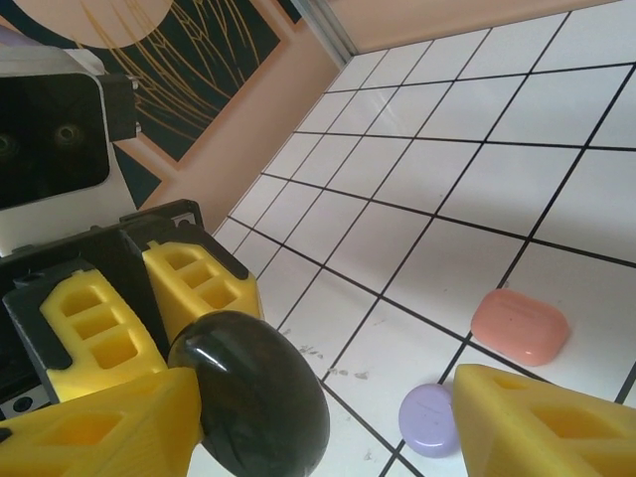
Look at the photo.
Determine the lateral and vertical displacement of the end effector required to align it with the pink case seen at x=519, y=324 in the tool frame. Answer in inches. 5.4 in right and 3.9 in down
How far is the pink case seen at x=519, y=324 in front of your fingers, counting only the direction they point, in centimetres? 14.8 cm
